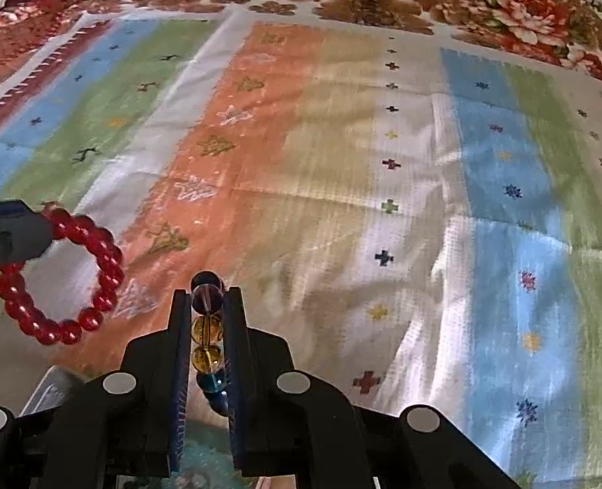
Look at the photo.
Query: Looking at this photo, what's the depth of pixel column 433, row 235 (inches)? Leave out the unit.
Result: 14.4
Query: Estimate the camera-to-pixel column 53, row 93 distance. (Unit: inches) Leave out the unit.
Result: 20.0
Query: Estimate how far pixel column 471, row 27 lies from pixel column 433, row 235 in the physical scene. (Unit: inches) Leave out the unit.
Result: 21.6
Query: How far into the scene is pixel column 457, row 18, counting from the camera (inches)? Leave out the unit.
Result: 27.1
